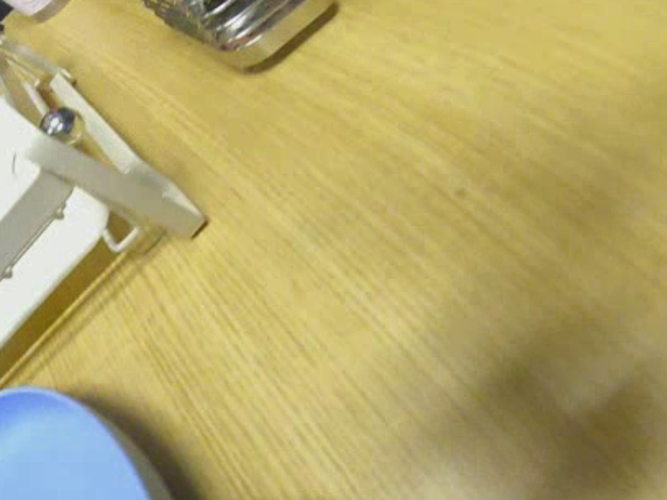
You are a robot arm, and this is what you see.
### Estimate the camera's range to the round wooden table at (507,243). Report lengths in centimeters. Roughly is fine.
17 cm

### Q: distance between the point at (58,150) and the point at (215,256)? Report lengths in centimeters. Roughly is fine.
8 cm

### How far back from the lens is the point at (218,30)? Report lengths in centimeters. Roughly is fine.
24 cm

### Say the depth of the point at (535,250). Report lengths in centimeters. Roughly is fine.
17 cm

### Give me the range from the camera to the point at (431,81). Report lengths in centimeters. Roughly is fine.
21 cm

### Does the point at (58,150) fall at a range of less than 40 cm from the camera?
Yes

